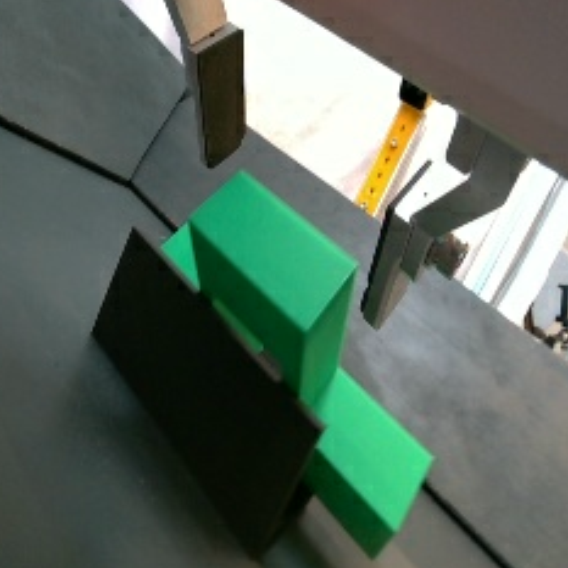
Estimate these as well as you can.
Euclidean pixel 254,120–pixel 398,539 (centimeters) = 58.9
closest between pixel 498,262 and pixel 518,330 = pixel 518,330
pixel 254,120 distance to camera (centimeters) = 69.8
